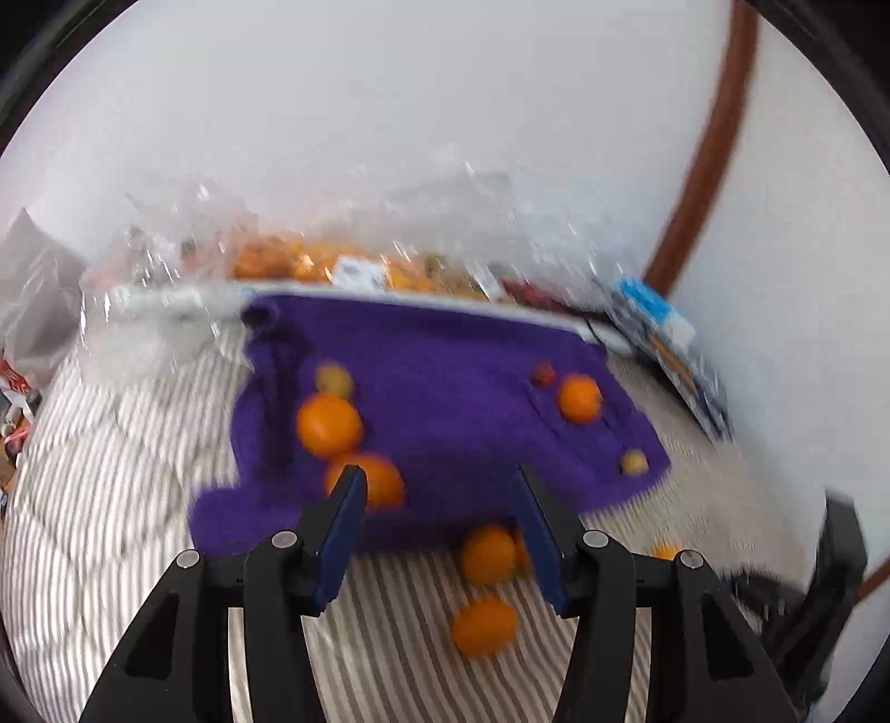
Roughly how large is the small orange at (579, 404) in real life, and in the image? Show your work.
Physical size ≈ 4.5 cm
Edges: (579, 374), (579, 424)
Size in pixels = 424 - 374 = 50 px
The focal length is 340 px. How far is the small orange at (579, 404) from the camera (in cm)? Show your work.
Depth = focal length · physical size / size in pixels = 340 · 4.5 / 50 = 30.6 cm
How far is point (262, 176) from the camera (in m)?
0.320
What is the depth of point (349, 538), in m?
0.089
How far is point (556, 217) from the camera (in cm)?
45.1
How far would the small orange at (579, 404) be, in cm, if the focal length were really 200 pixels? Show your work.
Depth = focal length · physical size / size in pixels = 200 · 4.5 / 50 = 18.0 cm
